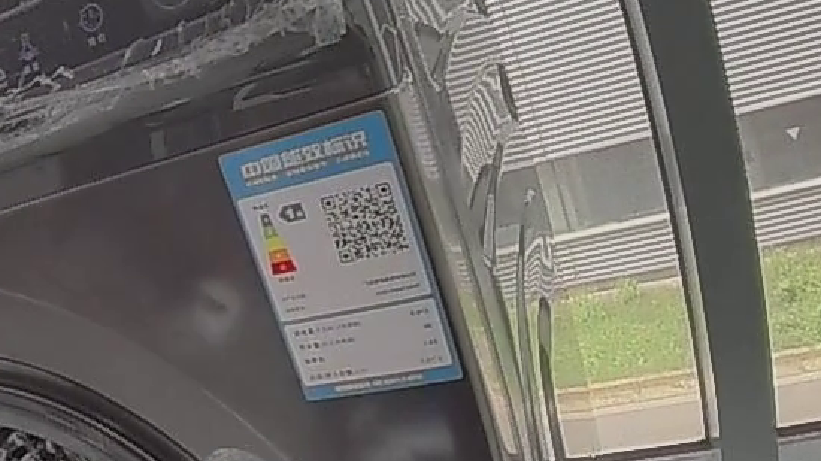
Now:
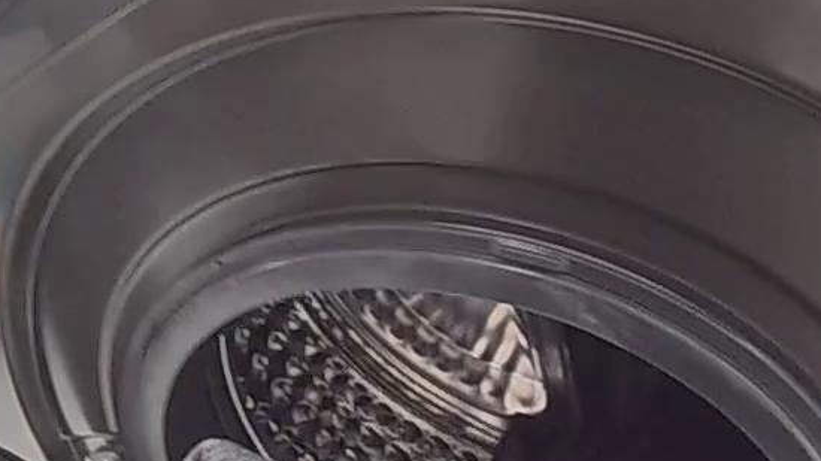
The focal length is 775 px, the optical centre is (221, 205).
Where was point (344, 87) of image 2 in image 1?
out of view
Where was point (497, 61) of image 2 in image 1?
[38, 322]
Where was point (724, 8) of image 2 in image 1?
[128, 320]
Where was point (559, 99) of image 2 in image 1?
[67, 345]
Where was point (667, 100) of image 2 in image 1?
[113, 356]
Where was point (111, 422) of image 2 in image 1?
out of view
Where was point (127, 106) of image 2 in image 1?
out of view
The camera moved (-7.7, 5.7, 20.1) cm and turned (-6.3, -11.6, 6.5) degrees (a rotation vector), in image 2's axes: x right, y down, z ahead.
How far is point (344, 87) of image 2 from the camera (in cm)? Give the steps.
In image 1: out of view, so can't triangulate
Depth ≈ 21.4 cm
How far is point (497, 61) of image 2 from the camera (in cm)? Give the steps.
In image 1: (38, 322)
Lens distortion: too large to triangulate
Depth ≈ 18.5 cm
